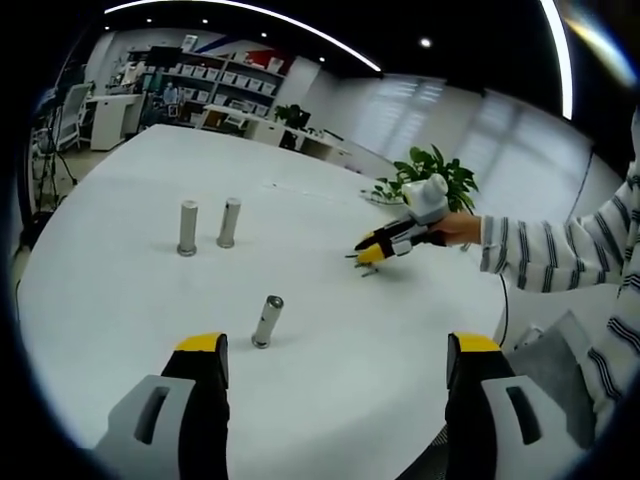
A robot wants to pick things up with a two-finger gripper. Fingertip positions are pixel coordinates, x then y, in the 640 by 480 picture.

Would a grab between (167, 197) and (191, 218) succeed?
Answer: No

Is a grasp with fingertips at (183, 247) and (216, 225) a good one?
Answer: No

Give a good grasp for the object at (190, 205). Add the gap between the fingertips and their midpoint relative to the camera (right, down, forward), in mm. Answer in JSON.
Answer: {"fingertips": [[171, 226], [203, 228]], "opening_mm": 41, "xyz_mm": [-169, -20, 201]}

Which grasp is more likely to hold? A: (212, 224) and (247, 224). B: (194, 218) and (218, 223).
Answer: A

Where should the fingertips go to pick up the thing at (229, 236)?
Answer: [[214, 219], [244, 225]]

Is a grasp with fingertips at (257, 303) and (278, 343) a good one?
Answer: Yes

